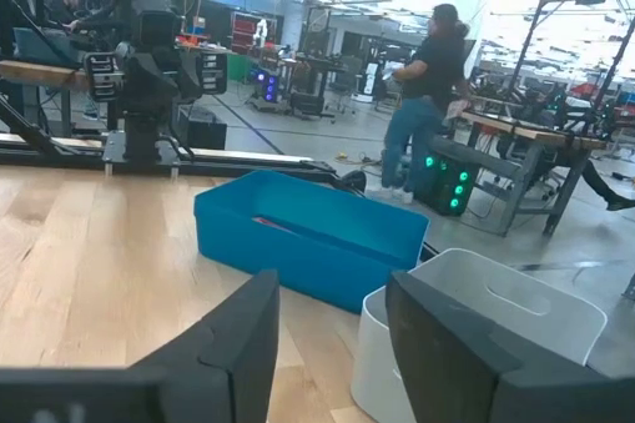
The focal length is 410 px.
Operator: Shift needed to aim at the white bin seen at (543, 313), excluding any forward motion? Answer in a sentence.
Robot: You'd go 8.9 inches to the right and 6.2 inches down.
Operator: Quick one: lateral offset from the jaws to the blue tray seen at (332, 268)? Tell me briefly.
Robot: 1.2 inches to the right, approximately.
Operator: how much further forward from the jaw tips to the white bin
Tell me briefly.
Robot: Roughly 9.0 inches ahead of the tips.
Operator: By how much should the gripper move forward to bring its tips level with the blue tray seen at (332, 268)? Tell me briefly.
Robot: Looks like 10.7 inches.
